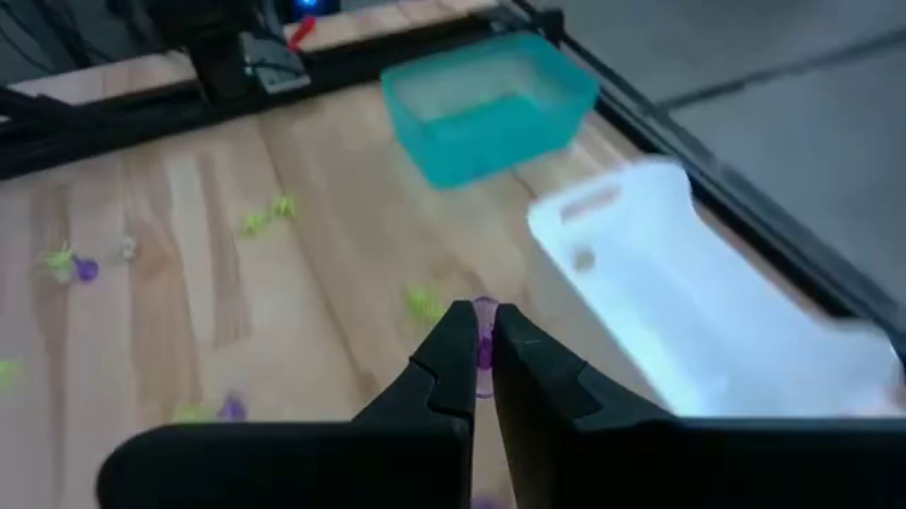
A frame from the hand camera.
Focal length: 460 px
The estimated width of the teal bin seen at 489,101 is 19.3 centimeters.
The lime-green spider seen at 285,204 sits 42.6 centimeters from the camera.
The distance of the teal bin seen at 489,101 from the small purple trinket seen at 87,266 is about 42.4 centimeters.
